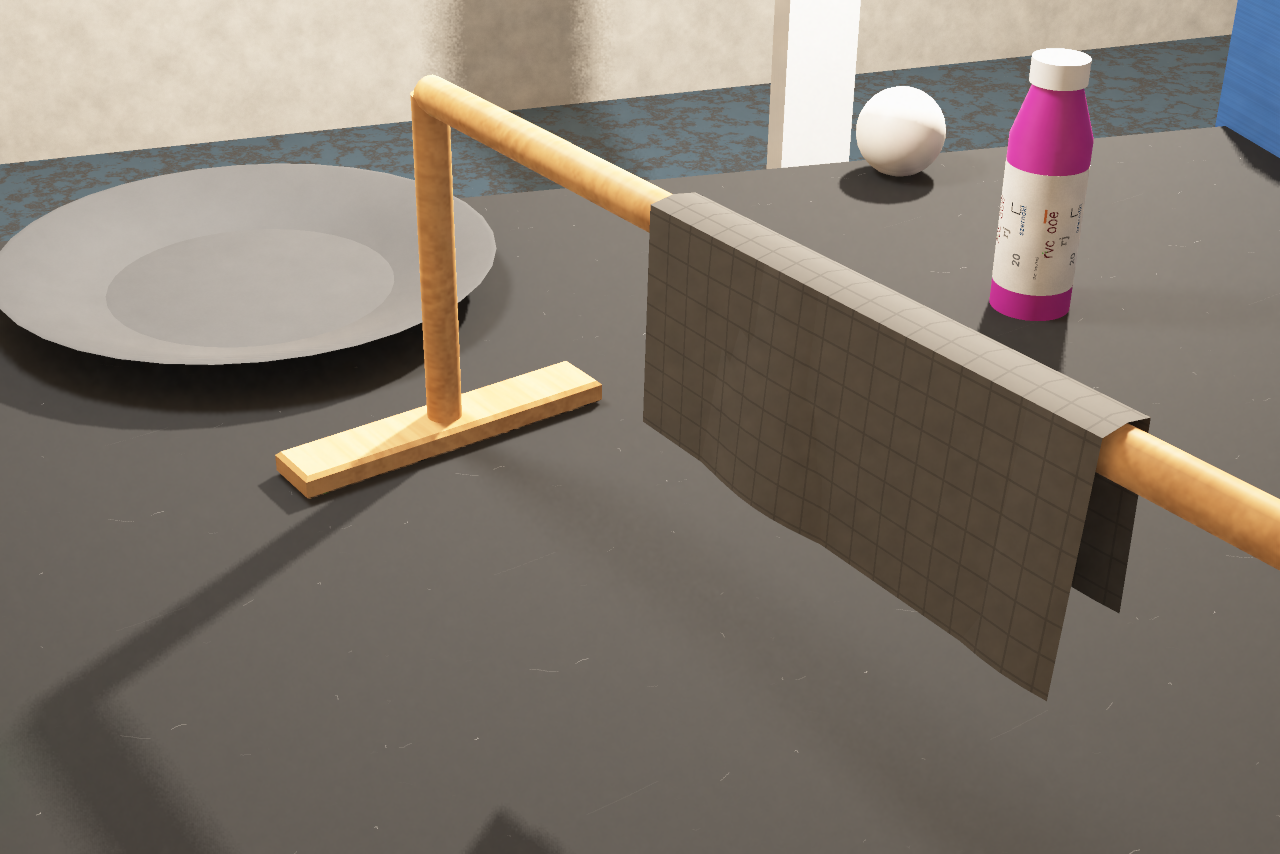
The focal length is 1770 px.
closer to camera: the ball at (900,131) or the bottle at (1044,190)?
bottle

Is the camera more than 50 in away from point (990,327)? Return a boolean.
false

Let me know how far beyond point (269,608) the plate at (231,264) sits along the viewing direction. (in inches)
11.2

Measure the straight-line distance from the bottle at (1044,190) to the plate at (231,264). (in inches)
17.6

What is the distance between the camera and point (452,306) (inches)?
31.5

What distance separates point (353,94) from the camera (inches)?
143.3

